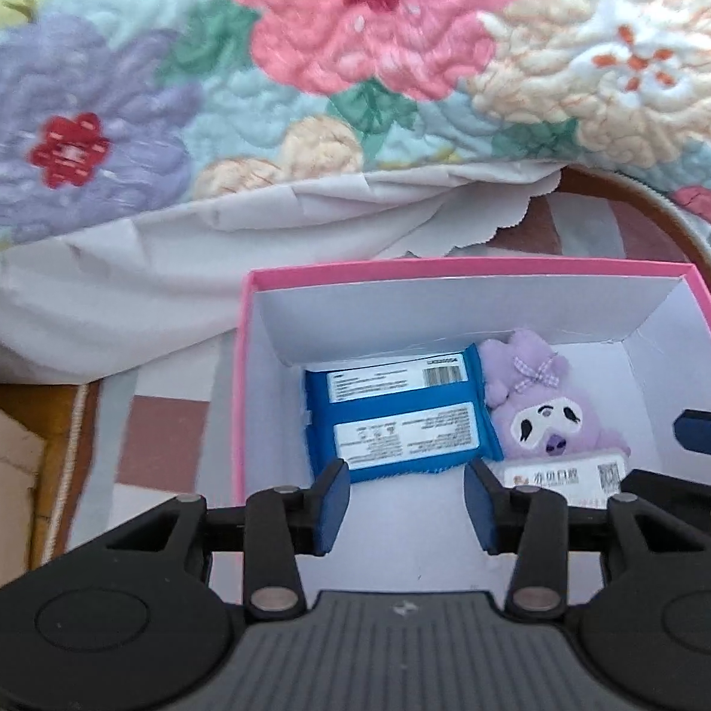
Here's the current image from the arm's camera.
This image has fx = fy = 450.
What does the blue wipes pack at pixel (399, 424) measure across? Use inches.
About 2.8in
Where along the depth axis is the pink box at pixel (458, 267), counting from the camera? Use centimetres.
About 23.6cm
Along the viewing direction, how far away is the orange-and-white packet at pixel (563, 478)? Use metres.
About 0.236m
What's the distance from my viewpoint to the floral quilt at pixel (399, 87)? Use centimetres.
About 21.5cm
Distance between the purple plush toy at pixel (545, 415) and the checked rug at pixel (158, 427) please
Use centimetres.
About 26.5cm
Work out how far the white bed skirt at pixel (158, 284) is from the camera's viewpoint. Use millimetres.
About 256mm
